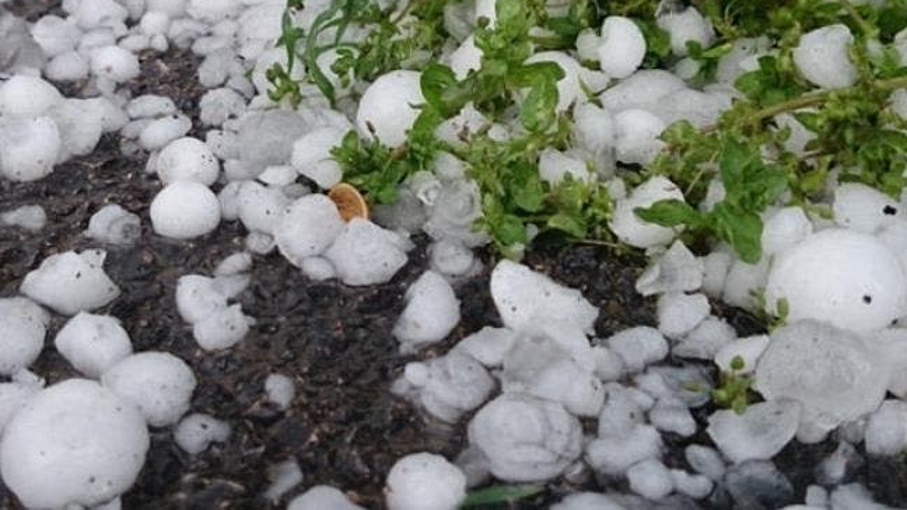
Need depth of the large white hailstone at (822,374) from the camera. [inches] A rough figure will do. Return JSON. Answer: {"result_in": 14}
